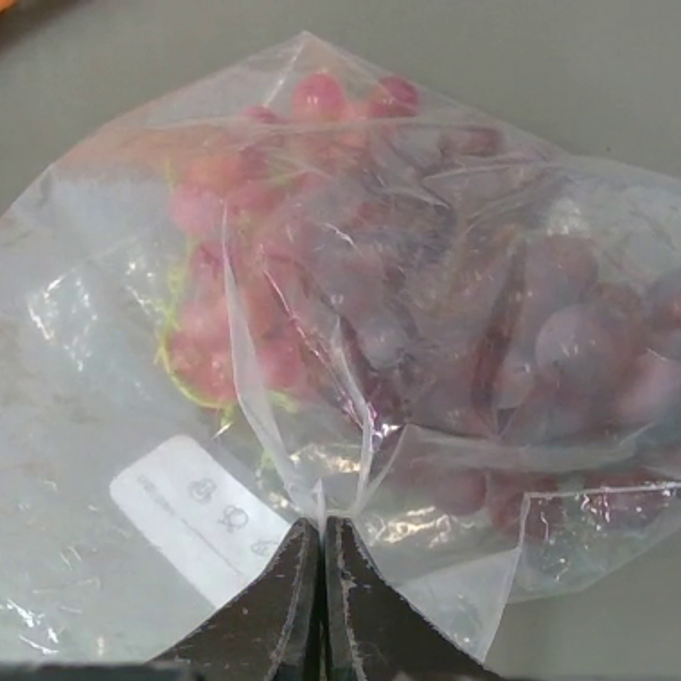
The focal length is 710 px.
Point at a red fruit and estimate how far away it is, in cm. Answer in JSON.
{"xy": [396, 97], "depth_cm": 26.3}
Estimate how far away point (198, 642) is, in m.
0.084
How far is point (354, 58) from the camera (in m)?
0.280
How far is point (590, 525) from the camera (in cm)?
21.8
